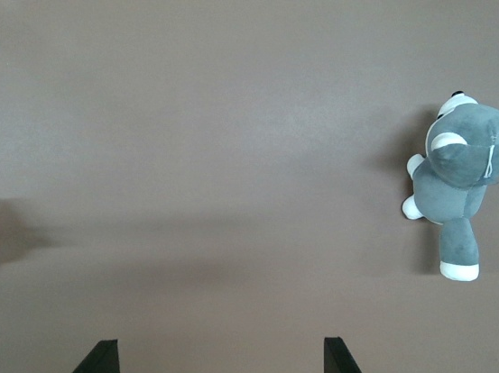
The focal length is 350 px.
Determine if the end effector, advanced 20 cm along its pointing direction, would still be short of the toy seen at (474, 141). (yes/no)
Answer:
Yes
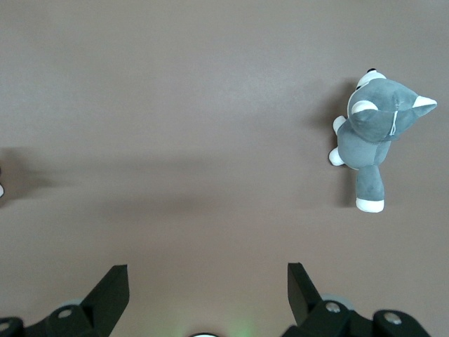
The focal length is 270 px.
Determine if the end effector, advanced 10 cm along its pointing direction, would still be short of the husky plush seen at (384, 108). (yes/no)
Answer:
Yes
